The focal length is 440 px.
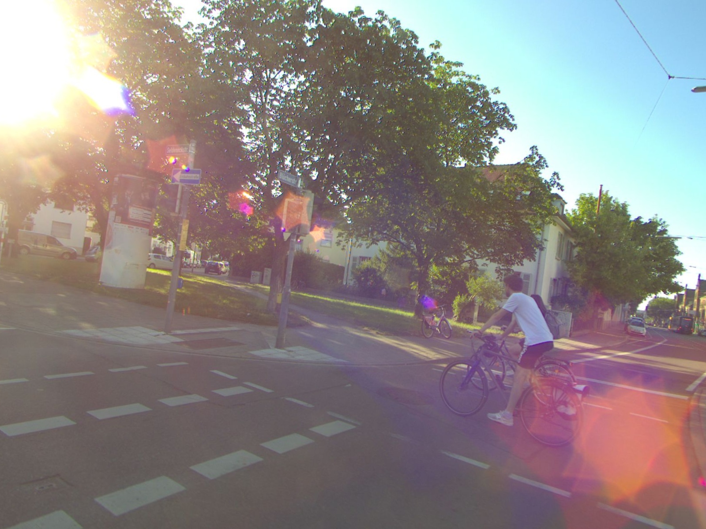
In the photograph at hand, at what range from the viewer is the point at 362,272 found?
3366 centimetres

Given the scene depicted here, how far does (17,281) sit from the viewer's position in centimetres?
1502

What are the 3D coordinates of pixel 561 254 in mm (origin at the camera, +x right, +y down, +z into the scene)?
(15912, -696, 33266)

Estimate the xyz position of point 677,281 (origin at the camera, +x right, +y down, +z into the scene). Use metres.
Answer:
(28.47, 1.51, 38.30)

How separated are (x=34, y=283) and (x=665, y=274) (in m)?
46.0

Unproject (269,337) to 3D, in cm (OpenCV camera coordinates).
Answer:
(-194, 164, 1003)

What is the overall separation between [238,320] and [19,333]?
5.02 m

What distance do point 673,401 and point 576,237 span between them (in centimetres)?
2713

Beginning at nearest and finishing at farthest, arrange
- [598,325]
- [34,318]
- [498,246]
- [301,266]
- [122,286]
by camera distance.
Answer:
1. [34,318]
2. [122,286]
3. [498,246]
4. [301,266]
5. [598,325]

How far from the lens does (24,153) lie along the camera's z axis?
15782 mm

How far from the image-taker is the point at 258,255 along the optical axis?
4039 cm

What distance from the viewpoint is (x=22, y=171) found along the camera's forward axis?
18.1m

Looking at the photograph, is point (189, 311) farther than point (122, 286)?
No

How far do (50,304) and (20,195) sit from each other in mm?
13591

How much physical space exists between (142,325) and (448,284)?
74.8ft

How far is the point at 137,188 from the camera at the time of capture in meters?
14.2

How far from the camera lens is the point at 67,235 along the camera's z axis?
44.9m

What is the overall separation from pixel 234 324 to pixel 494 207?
12161 mm

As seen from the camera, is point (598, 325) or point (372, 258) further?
point (598, 325)

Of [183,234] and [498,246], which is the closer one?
[498,246]

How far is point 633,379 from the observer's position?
11.7 meters

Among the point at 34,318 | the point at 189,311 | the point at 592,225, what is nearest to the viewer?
the point at 34,318

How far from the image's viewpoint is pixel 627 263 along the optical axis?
3073 cm
